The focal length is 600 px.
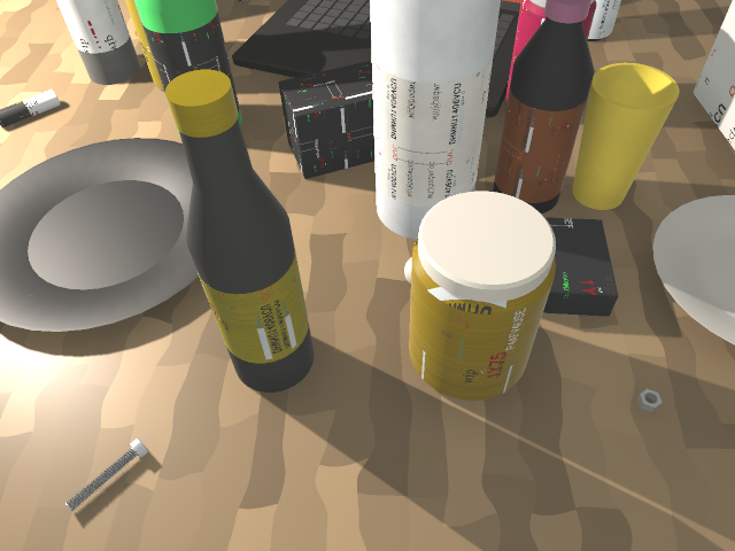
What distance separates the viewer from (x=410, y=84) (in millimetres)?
414

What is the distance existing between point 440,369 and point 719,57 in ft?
1.504

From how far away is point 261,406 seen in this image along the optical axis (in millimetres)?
429

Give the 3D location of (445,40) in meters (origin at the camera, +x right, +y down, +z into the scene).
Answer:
(0.050, -0.150, 0.386)

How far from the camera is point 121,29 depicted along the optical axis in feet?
2.213

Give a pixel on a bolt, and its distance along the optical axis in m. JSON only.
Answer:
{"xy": [105, 476], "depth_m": 0.391}

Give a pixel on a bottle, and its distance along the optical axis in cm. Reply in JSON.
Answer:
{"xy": [546, 107], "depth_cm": 45.7}

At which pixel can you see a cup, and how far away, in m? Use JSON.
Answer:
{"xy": [620, 130], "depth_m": 0.471}

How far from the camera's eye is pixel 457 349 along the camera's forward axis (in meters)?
0.376

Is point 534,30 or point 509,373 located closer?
point 509,373

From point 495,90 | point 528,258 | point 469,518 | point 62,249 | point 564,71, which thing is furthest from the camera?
point 495,90

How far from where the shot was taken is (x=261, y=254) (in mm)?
331

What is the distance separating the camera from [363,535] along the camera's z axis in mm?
370

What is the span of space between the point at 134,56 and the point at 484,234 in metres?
0.544

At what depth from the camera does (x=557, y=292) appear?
0.452 metres

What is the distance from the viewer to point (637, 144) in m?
0.480

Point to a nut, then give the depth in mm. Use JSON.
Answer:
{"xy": [649, 395], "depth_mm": 420}

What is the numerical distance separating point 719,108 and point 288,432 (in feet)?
1.739

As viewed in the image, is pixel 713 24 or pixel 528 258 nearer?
pixel 528 258

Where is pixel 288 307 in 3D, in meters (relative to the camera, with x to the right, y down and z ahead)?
(-0.049, 0.020, 0.377)

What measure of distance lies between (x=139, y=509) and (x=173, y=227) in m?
0.250
